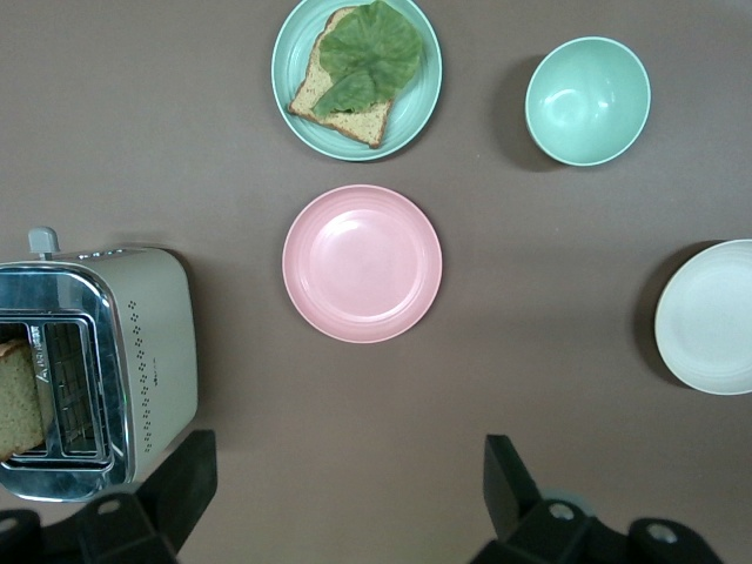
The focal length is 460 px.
The depth of the pink plate at (361, 262) is 59 centimeters.
